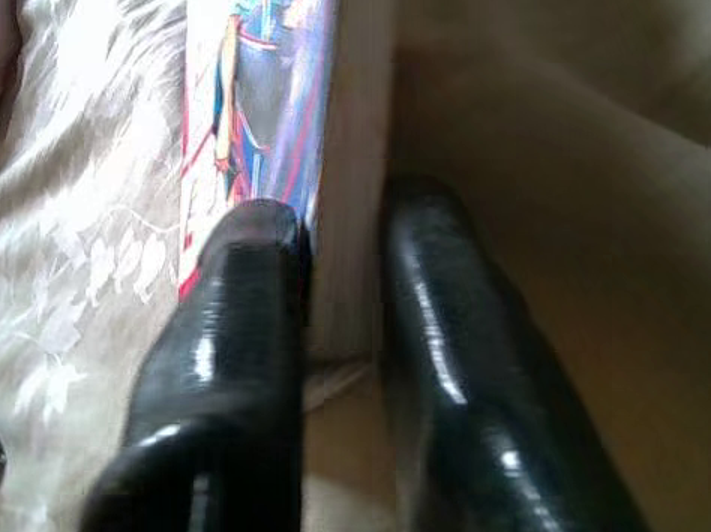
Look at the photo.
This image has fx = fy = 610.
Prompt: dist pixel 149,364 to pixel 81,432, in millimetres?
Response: 212

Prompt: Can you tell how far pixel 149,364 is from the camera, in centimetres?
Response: 6.5

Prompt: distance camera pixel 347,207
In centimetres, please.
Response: 7.9

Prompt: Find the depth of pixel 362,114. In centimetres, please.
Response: 8.2

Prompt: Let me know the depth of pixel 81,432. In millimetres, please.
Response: 247

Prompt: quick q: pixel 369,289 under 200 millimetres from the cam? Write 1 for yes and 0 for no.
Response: 1

